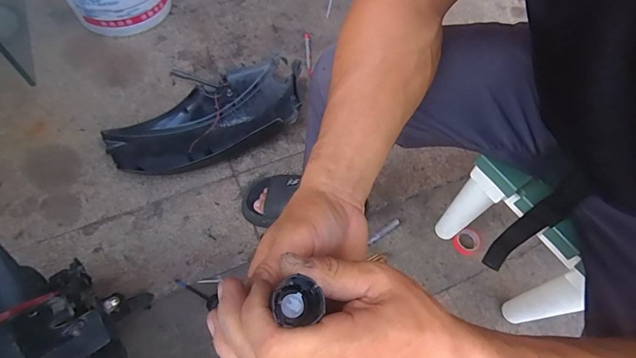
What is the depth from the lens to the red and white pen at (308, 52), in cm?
101.3
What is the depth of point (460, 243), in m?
0.788
